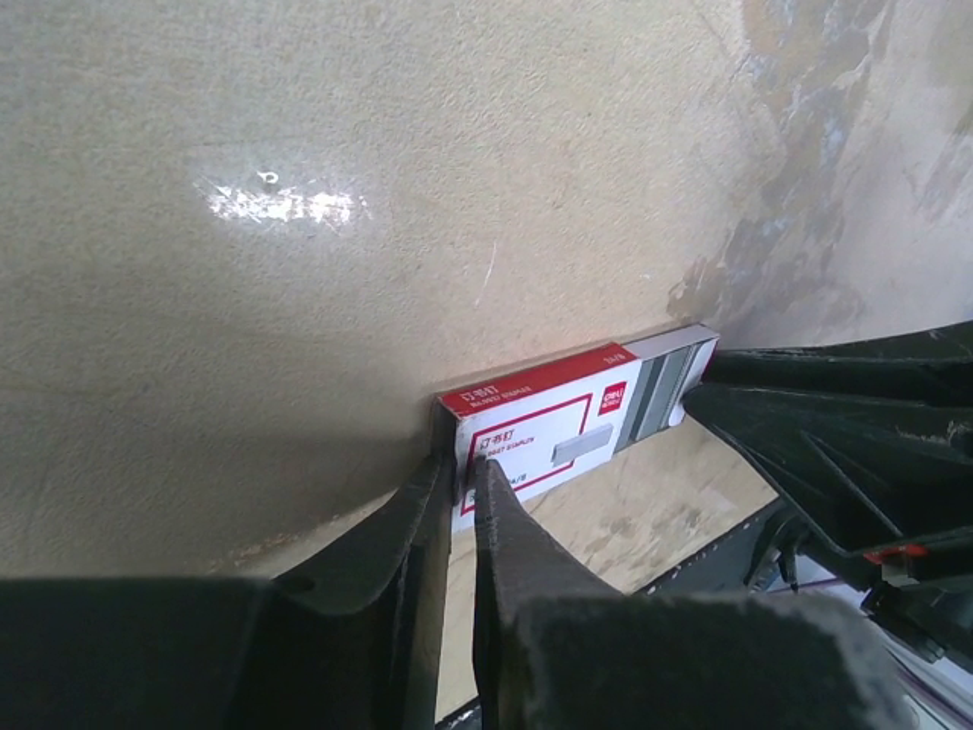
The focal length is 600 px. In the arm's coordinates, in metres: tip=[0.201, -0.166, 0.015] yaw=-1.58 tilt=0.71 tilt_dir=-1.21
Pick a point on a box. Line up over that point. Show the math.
Box: at (535, 431)
Spot straight below the gripper: (463, 467)
Gap right in the image ≈ 0.022 m
Gap up in the image ≈ 0.001 m
Image right, in the arm's axes = (cos(yaw), sin(yaw)) = (cos(-1.58), sin(-1.58)) = (-0.009, -1.000)
Image up, in the arm's axes = (-sin(yaw), cos(yaw)) = (1.000, -0.009)
Move = gap right × image right + gap up × image up = 0.022 × (-0.009, -1.000) + 0.001 × (1.000, -0.009) = (0.001, -0.022) m
Goal = tip + move = (0.201, -0.166) + (0.001, -0.022) = (0.202, -0.188) m
Length of the move = √(0.001² + (-0.022)²) = 0.022 m
Lined up already (within 0.02 m)? 0.022 ≥ 0.02, so no
